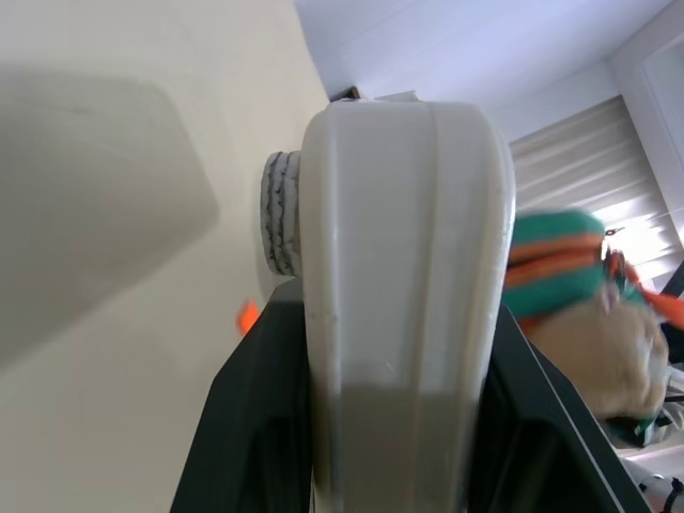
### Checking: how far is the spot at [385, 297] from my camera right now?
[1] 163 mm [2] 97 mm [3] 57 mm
3

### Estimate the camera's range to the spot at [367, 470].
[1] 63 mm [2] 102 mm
1

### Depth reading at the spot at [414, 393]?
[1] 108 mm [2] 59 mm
2

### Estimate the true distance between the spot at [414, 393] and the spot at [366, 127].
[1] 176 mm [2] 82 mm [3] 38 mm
3

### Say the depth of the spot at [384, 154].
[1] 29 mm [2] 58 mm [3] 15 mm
2

